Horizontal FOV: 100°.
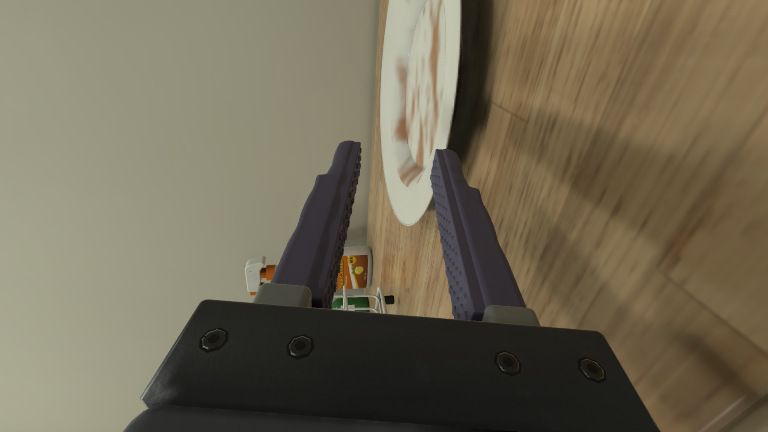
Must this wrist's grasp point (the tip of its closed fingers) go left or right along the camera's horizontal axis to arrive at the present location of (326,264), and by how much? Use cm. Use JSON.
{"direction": "left", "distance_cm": 2.2}

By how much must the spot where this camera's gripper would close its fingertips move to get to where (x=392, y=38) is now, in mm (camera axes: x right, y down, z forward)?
(3, -164, 184)

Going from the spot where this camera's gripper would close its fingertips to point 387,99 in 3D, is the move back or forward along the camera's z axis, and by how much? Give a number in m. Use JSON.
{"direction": "forward", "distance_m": 0.219}

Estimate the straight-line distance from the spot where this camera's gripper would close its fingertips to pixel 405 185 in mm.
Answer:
151

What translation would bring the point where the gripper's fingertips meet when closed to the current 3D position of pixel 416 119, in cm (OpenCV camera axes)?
(2.6, -6.7, 15.4)

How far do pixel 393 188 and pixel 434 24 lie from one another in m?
0.160

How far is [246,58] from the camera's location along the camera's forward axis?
557mm

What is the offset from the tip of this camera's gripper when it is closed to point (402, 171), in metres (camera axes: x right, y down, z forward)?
(0.013, -0.018, 0.173)

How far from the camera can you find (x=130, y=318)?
82.5 centimetres

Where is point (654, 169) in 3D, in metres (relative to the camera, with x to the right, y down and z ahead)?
(0.081, -0.014, 0.096)

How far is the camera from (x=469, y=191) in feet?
0.415

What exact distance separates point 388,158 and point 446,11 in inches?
7.73

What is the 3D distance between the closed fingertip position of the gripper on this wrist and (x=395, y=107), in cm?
22.7

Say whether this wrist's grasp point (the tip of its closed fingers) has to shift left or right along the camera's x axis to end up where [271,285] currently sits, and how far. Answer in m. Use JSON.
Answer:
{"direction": "left", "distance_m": 0.033}

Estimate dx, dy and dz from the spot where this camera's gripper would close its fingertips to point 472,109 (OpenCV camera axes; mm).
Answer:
(52, -42, 47)

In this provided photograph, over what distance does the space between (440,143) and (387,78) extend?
20.8 centimetres

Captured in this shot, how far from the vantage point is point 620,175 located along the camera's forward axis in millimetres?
107

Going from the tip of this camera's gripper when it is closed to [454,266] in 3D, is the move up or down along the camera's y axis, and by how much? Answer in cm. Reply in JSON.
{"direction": "down", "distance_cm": 4.5}

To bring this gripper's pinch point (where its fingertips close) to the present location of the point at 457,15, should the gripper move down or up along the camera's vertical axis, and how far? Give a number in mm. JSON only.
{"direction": "up", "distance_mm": 79}

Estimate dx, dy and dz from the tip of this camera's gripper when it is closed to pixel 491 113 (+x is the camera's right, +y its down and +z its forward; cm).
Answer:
(5.6, -3.1, 2.3)
